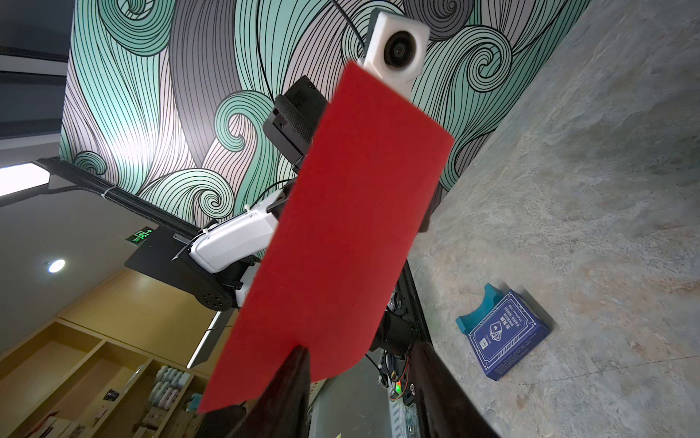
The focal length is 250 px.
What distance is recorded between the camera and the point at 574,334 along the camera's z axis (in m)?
0.256

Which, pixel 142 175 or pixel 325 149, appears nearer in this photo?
pixel 325 149

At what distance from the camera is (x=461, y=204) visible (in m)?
0.555

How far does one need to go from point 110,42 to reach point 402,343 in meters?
0.904

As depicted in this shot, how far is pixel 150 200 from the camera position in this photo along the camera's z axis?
0.736 metres

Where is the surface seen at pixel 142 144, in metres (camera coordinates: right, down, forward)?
(-0.584, -0.181, 0.669)

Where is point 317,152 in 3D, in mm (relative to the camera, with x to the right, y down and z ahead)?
(-13, -20, 82)

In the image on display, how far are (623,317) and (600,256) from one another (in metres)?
0.063

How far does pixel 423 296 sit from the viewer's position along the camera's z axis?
1.721 feet

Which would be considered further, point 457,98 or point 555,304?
point 457,98

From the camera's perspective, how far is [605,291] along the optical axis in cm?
24.9

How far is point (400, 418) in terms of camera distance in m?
0.420

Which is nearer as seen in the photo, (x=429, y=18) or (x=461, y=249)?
(x=461, y=249)

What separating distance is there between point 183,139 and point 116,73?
0.192 meters

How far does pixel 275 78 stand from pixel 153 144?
0.384m

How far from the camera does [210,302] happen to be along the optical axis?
16.27 inches

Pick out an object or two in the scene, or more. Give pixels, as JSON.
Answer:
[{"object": "sheet", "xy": [340, 246]}]

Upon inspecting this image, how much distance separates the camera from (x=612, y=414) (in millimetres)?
207
